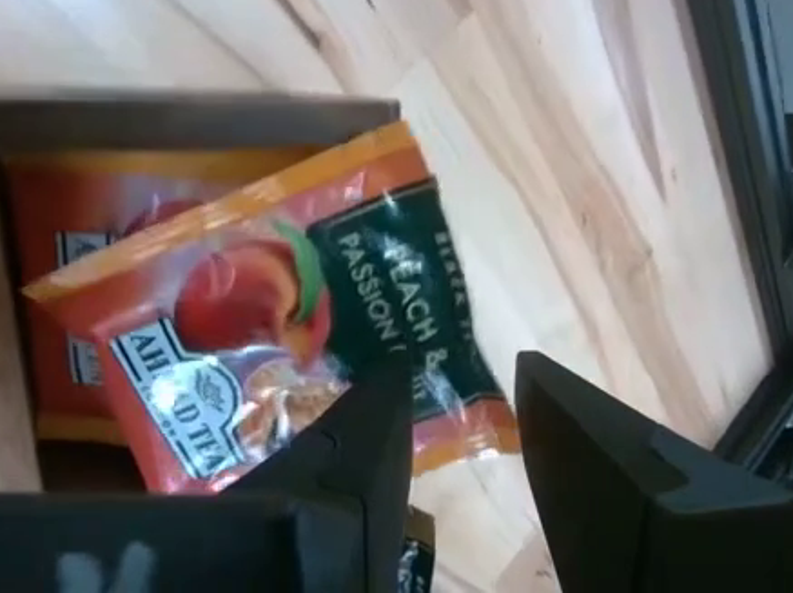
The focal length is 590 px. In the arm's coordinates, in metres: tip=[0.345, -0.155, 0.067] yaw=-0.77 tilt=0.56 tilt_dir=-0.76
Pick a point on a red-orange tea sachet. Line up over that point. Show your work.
Red-orange tea sachet: pixel (253, 340)
Spot straight below the gripper: (453, 360)
Offset right in the image: about -0.033 m
Offset up in the image: about 0.007 m
Image right, in the arm's axes = (cos(yaw), sin(yaw)) = (cos(-0.77), sin(-0.77)) = (0.718, -0.696)
Image up, in the arm's axes = (-sin(yaw), cos(yaw)) = (0.696, 0.718)
Move = offset right * image right + offset up * image up = -0.033 * (0.718, -0.696) + 0.007 * (0.696, 0.718) = (-0.019, 0.028) m
Goal = tip + move = (0.345, -0.155) + (-0.019, 0.028) = (0.326, -0.127) m
Length of the move = sqrt((-0.019)^2 + 0.028^2) = 0.034 m
Lined up before the move (within 0.02 m)? 0.034 >= 0.02, so no
